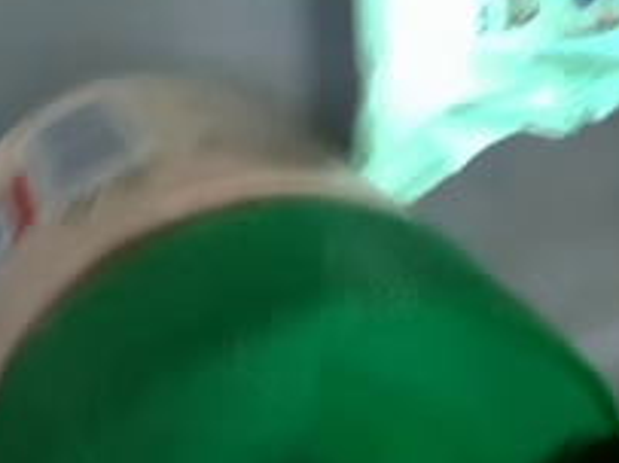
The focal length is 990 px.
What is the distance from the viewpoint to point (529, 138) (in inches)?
7.29

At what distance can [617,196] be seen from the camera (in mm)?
196

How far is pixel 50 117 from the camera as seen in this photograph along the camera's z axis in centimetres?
15.2

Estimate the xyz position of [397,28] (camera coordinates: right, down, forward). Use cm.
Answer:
(1.2, -2.8, 14.0)

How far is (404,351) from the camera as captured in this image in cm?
8.9

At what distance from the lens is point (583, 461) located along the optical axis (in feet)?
0.33

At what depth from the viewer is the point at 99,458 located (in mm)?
84

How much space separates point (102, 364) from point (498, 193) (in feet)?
0.38

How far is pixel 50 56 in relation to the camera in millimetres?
150

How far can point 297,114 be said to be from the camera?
0.17 m

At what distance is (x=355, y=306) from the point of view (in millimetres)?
88

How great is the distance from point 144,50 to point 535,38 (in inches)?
2.30

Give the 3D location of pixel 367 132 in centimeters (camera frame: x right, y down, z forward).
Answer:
(0.8, -1.5, 14.9)

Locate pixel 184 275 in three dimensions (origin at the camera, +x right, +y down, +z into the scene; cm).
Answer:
(-1.2, 0.4, 9.2)
